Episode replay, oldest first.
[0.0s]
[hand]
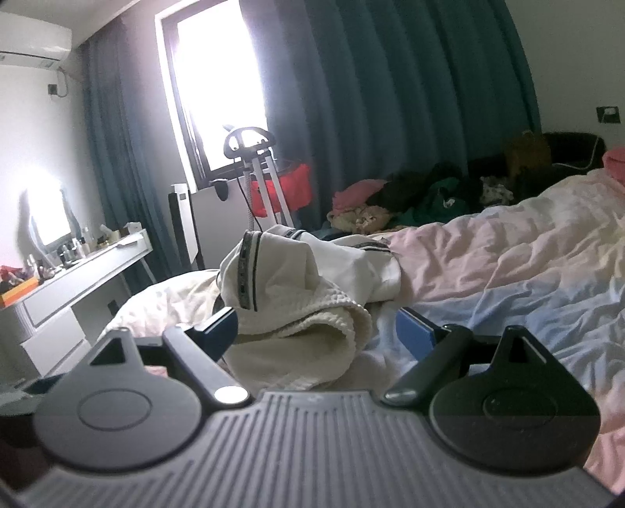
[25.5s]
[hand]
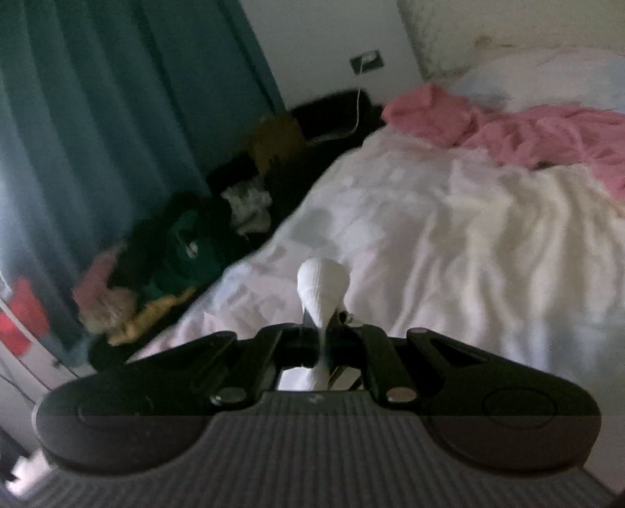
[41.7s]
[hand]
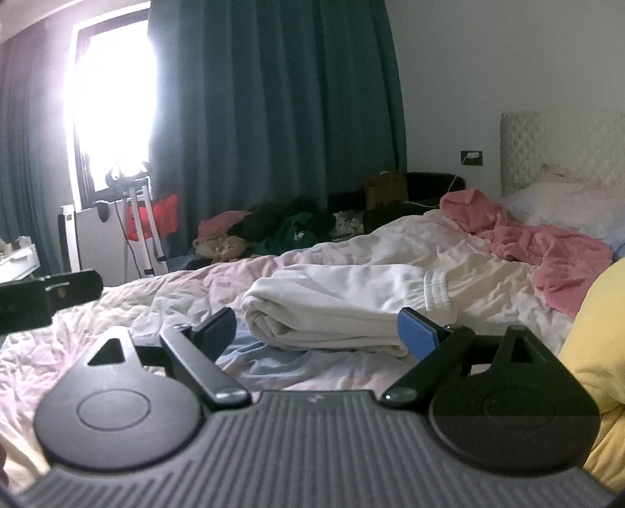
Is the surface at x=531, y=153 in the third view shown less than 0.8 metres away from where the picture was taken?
No
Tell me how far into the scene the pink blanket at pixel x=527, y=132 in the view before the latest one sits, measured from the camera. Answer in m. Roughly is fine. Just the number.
0.4
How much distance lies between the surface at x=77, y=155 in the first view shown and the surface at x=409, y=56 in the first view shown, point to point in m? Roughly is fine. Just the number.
2.5
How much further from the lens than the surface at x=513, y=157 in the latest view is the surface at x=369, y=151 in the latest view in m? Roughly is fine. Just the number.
0.8
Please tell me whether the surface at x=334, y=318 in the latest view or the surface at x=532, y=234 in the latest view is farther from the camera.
surface at x=532, y=234 in the latest view
